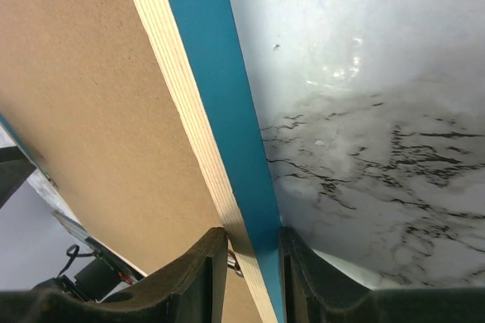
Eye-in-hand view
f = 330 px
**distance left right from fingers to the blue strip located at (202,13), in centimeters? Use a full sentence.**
The horizontal offset in the image from the tool tip to the blue strip located at (202,13) is 1.2 cm to the left.

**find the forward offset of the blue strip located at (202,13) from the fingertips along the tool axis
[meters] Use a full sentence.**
The blue strip located at (202,13) lies ahead of the gripper tips, along the gripper axis, by 0.016 m.

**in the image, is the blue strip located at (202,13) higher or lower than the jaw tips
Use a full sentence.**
The blue strip located at (202,13) is higher in the image.

